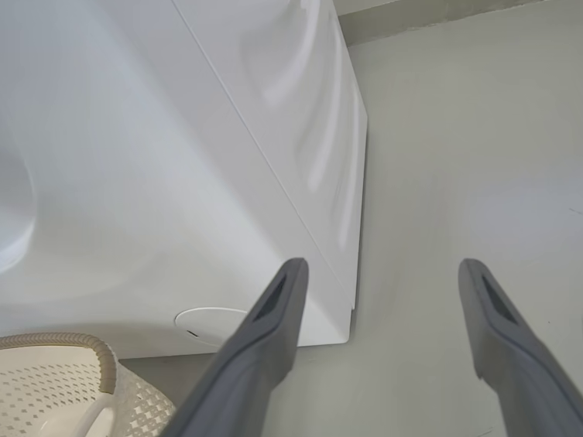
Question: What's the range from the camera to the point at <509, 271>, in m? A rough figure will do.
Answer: 0.39

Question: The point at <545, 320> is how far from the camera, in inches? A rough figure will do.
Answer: 13

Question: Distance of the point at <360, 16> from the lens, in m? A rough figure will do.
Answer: 0.81

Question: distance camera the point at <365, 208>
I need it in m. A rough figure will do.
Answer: 0.54

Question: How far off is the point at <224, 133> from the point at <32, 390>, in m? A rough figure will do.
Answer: 0.45

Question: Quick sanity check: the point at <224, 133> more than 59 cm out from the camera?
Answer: No

